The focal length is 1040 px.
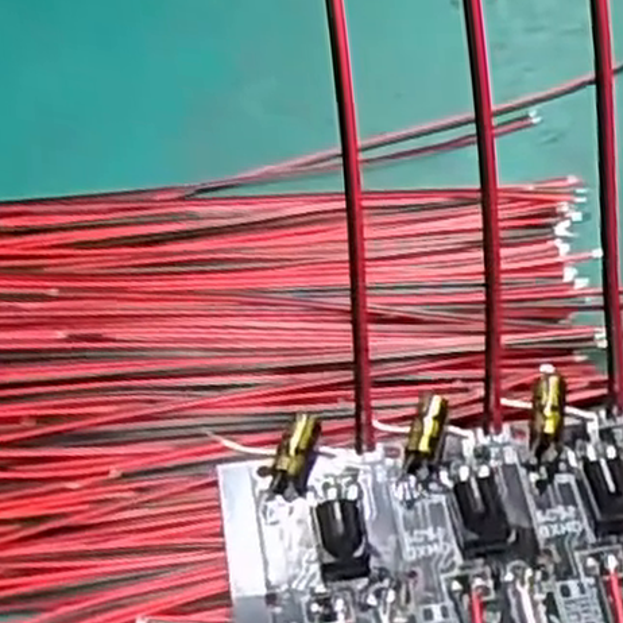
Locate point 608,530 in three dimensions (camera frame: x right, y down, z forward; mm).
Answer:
(35, 25, 121)

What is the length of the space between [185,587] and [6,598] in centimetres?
3.1

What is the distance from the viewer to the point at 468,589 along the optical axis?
0.117m

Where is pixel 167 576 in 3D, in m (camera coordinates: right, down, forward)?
(-0.025, 0.046, 0.184)

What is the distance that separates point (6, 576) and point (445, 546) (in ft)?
0.323

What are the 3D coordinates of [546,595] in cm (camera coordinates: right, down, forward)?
(2.6, 3.2, 11.6)

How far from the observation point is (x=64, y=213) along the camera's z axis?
9.31 inches

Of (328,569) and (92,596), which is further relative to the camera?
(92,596)

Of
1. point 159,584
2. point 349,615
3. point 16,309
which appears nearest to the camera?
point 349,615

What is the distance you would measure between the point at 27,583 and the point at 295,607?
87 millimetres

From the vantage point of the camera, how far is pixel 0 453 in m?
0.198

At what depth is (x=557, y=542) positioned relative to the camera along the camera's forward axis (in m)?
0.120

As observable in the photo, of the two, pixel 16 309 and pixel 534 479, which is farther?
pixel 16 309

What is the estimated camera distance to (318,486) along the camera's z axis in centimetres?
12.3

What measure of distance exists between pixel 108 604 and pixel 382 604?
0.081 metres

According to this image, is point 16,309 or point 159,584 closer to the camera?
point 159,584

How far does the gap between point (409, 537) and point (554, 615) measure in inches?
0.72

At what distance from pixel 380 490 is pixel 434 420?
1.0 cm

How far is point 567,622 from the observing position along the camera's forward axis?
0.115 m

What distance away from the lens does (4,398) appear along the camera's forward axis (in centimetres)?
20.1

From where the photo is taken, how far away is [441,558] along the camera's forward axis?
0.119m

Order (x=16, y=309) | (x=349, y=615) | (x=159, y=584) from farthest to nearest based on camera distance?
(x=16, y=309), (x=159, y=584), (x=349, y=615)

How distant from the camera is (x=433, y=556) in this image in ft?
0.391
